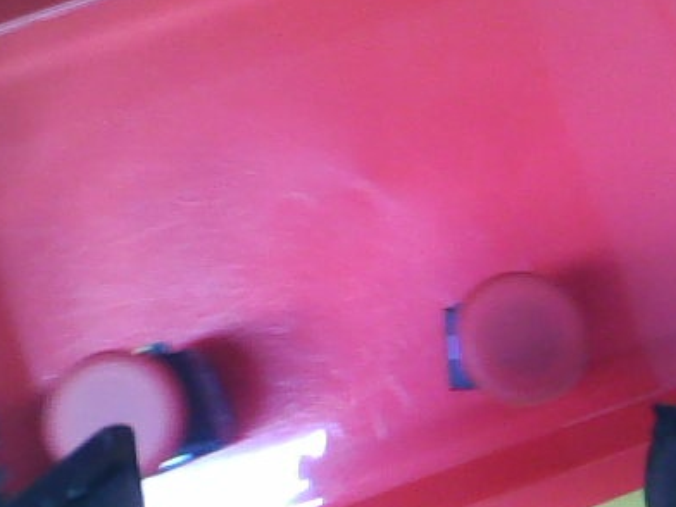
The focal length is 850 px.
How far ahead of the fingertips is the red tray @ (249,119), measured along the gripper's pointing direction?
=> ~22.8 cm
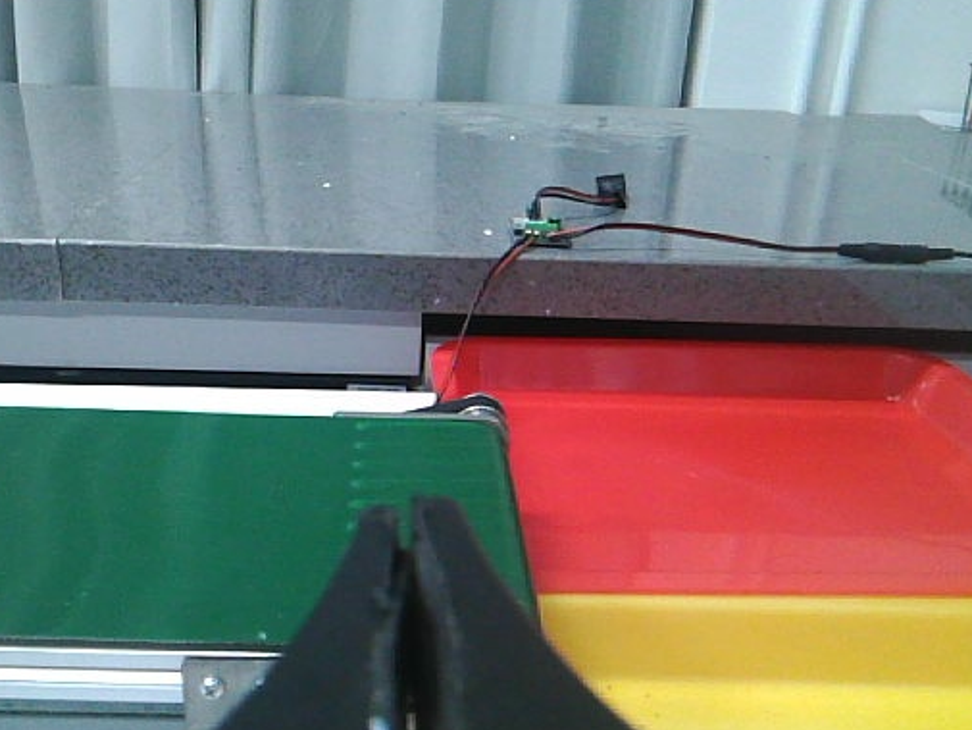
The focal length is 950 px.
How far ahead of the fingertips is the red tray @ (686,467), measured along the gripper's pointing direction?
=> ~36.7 cm
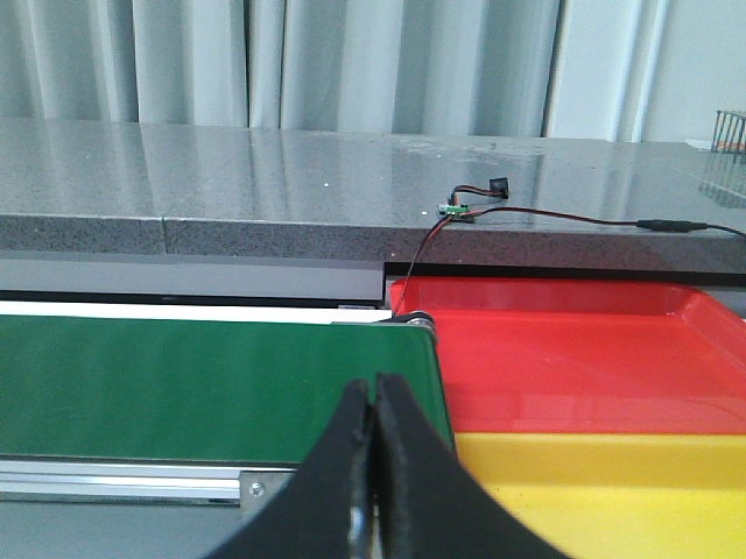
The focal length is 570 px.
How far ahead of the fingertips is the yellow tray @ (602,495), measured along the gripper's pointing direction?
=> ~19.3 cm
